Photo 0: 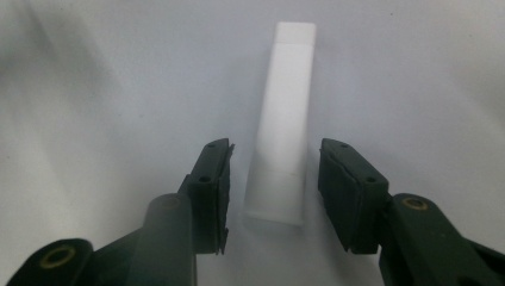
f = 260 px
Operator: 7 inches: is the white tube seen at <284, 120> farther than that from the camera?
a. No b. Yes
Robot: a.
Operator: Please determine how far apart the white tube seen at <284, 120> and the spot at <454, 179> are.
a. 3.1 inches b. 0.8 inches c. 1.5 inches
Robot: a.
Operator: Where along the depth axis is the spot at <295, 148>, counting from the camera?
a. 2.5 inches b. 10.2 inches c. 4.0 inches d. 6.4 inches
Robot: c.
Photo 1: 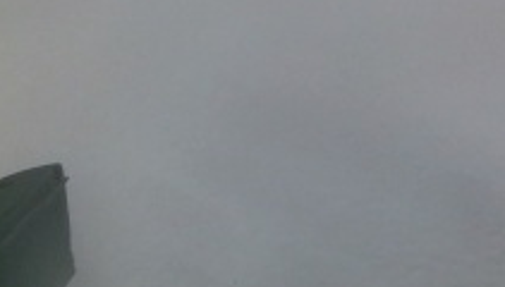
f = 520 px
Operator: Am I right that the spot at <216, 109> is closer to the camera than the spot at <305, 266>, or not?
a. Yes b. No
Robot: b.
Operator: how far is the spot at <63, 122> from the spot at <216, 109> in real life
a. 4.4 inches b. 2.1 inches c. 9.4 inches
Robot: b.
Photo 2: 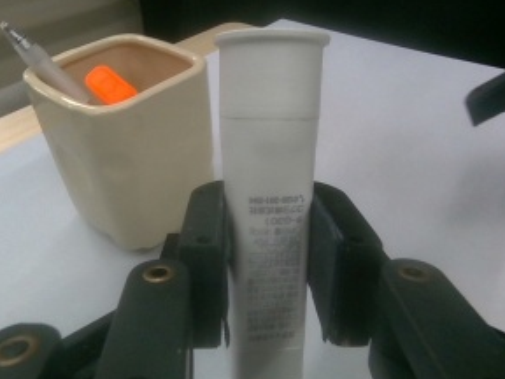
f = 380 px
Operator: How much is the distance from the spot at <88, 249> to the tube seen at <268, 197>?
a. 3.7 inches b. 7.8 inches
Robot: b.
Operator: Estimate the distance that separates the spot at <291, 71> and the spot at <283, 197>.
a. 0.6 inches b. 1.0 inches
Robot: b.
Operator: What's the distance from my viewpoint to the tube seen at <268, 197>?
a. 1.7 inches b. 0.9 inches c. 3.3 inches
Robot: c.
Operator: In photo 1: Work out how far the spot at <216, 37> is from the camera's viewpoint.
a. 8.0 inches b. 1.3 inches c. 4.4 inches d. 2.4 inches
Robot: a.
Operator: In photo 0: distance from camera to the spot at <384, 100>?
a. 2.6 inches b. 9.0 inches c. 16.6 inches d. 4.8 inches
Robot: d.
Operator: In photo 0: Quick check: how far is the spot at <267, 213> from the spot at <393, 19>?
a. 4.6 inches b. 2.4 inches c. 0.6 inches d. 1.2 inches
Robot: a.
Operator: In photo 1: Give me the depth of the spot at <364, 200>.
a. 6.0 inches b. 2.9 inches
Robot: a.
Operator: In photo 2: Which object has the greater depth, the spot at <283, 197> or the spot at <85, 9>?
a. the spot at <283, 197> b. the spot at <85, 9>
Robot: b.
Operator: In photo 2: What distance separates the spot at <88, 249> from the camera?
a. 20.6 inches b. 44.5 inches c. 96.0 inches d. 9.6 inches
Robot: d.
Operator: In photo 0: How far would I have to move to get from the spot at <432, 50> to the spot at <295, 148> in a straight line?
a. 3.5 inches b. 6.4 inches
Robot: a.
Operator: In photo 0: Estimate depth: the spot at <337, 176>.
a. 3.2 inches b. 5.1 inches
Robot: a.
